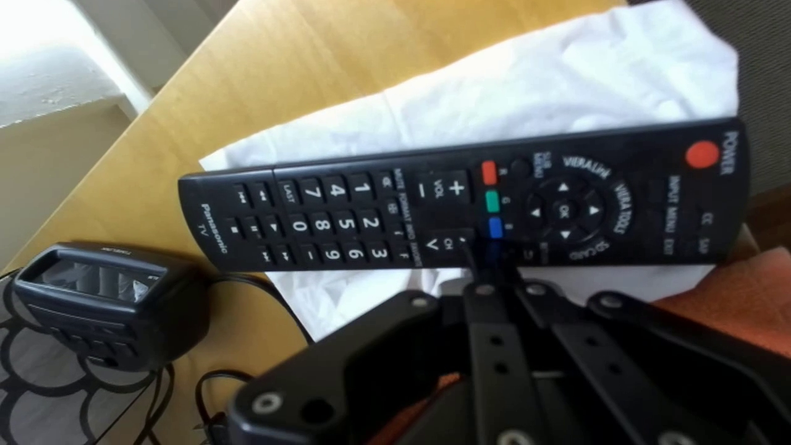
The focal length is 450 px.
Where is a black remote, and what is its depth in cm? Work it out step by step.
Location: (458, 209)
Endpoints: (196, 240), (747, 188)
Size in the image = √((747 - 196)² + (240 - 188)²) = 553 px
Real size ≈ 21.6 cm
Depth = focal length · real size / size in the image = 450 · 21.6 / 553 = 17.6 cm
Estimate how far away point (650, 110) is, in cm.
14.3
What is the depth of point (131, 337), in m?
0.227
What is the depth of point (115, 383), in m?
0.300
